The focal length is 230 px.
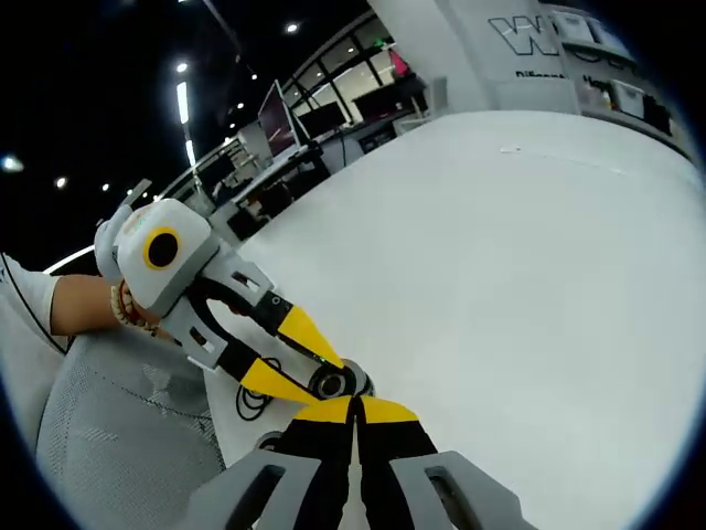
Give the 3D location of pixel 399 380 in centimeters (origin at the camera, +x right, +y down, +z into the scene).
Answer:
(2.8, 6.4, 13.8)

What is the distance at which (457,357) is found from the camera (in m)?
0.13

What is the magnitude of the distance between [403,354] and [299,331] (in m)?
0.07

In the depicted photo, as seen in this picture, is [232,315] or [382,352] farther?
[232,315]

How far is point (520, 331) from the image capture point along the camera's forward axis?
4.71 inches

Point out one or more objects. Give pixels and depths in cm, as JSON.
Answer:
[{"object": "wheel", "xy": [329, 382], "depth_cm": 13.5}]

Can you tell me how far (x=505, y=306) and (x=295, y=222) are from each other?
1.360ft

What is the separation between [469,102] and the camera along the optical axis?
1284 mm

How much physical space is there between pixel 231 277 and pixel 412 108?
98.37 inches

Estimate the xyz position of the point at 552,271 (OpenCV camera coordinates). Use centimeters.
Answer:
(15.1, -0.7, 13.3)

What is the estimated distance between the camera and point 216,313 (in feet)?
1.08

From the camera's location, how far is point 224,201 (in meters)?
3.33

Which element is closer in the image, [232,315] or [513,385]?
[513,385]

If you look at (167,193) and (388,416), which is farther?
(167,193)

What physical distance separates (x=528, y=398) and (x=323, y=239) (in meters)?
0.31

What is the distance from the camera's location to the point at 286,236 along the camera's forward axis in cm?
41.8

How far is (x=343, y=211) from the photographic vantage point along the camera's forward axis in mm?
377

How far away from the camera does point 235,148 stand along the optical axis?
4319 millimetres
